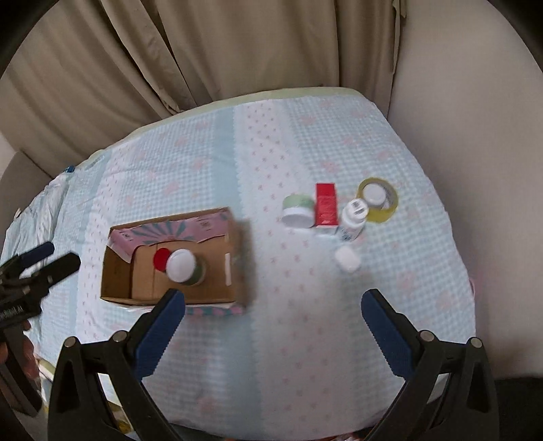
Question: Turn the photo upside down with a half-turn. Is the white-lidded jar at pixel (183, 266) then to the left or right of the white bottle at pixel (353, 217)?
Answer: right

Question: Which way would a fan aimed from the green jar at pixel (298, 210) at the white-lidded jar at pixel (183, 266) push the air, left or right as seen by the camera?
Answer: left

